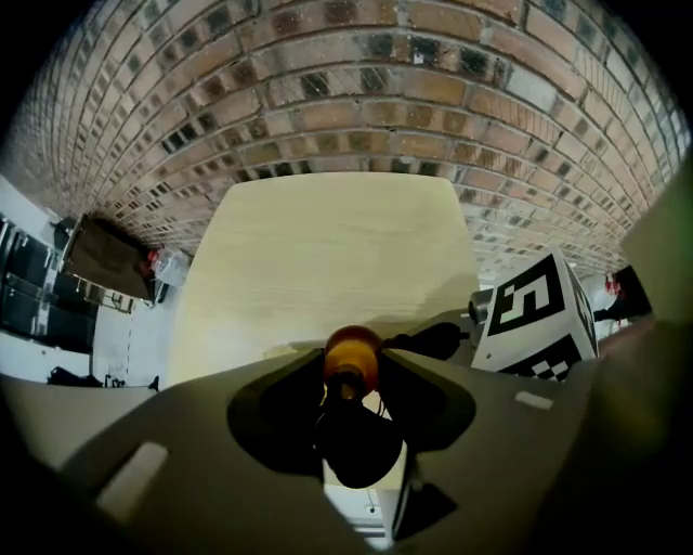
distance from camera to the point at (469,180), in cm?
Around 32.8cm

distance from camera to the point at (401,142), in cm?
Around 28.1cm

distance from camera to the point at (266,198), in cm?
Around 35.6cm

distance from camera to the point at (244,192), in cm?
Around 37.8cm

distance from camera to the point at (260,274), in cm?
Around 28.0cm

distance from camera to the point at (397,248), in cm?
Around 27.7cm

